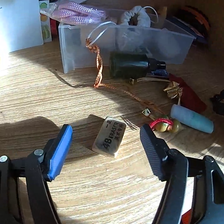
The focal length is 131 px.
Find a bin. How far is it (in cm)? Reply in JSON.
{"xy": [128, 45], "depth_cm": 19.4}
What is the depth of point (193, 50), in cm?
33.7
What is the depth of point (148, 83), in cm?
19.4
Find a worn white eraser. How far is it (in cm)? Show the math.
Pixel: (109, 139)
Opposite edges: (97, 133), (121, 141)
Size in pixels = sqrt((121 - 97)^2 + (141 - 133)^2) = 25 px
True size: about 2.4 cm
Distance from the camera = focal length * true size / size in pixels = 131 * 2.4 / 25 = 12.6 cm
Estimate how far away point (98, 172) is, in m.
0.102
